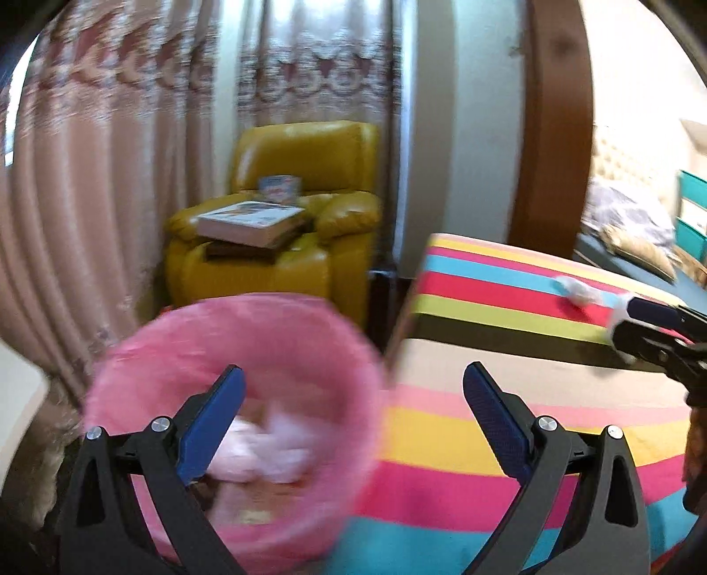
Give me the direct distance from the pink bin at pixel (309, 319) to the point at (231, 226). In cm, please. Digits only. 75.1
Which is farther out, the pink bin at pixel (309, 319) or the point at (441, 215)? point at (441, 215)
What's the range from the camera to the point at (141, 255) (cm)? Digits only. 89.1
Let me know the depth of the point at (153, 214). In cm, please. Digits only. 93.4
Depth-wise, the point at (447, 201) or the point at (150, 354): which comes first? point at (150, 354)
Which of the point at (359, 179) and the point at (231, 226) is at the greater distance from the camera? point at (359, 179)
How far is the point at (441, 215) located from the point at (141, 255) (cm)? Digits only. 157.7
